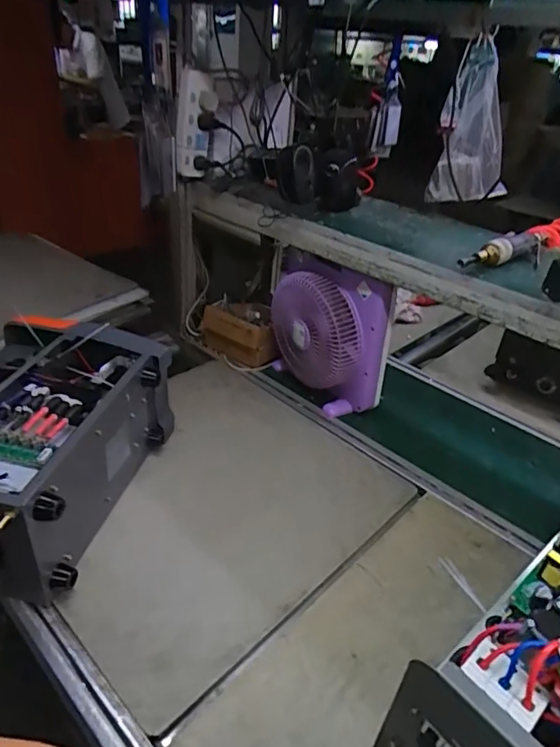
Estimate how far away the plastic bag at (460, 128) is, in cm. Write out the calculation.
Endpoints: (480, 34), (490, 197)
Real span ~ 34.5 cm
Span in pixels = sqrt((490 - 480)**2 + (197 - 34)**2) = 163 px
Focal length ~ 510 px
Depth = focal length * real span / span in pixels = 510 * 34.5 / 163 = 107.9 cm
